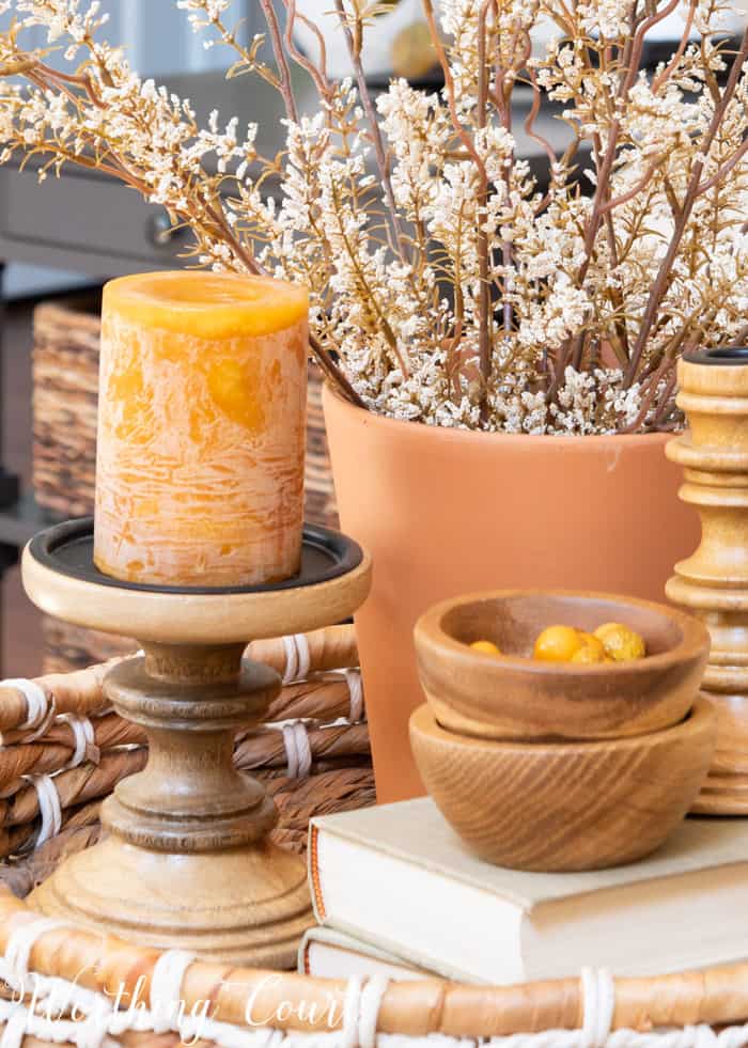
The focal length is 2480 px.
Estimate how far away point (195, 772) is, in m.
0.991
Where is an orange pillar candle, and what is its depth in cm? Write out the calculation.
Pixel: (201, 429)
Endpoints: (195, 583), (207, 274)
Span in pixels = √((207 - 195)² + (583 - 274)²) = 309 px
Real span ≈ 12.0 cm
Distance from the camera = focal length × real span / span in pixels = 2480 × 12.0 / 309 = 96.3 cm
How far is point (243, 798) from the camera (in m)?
0.993
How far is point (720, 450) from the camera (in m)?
0.947
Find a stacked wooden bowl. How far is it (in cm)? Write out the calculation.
Pixel: (560, 730)
Endpoints: (425, 693), (707, 766)
Span in pixels = √((707 - 425)² + (766 - 693)²) = 291 px
Real span ≈ 10.2 cm
Distance from the camera = focal length × real span / span in pixels = 2480 × 10.2 / 291 = 86.9 cm
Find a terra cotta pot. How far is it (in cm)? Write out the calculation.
Pixel: (487, 536)
Endpoints: (356, 616), (667, 459)
Span in pixels = √((667 - 356)² + (616 - 459)²) = 348 px
Real span ≈ 14.5 cm
Distance from the camera = focal length × real span / span in pixels = 2480 × 14.5 / 348 = 103.3 cm
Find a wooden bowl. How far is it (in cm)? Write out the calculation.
Pixel: (564, 791)
Endpoints: (432, 795), (699, 788)
Span in pixels = √((699 - 432)² + (795 - 788)²) = 267 px
Real span ≈ 9.3 cm
Distance from the camera = focal length × real span / span in pixels = 2480 × 9.3 / 267 = 86.4 cm
